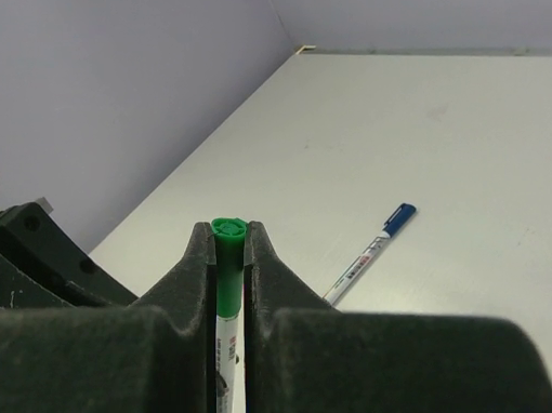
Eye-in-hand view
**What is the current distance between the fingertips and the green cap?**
1.5 centimeters

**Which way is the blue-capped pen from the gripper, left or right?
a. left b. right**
b.

